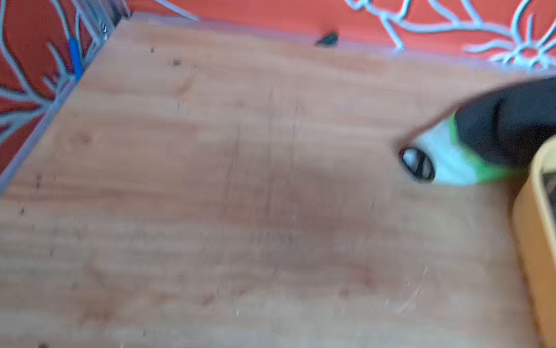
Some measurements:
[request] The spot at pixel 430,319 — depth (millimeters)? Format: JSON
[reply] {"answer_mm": 230}
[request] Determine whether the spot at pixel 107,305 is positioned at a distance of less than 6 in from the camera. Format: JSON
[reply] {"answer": false}
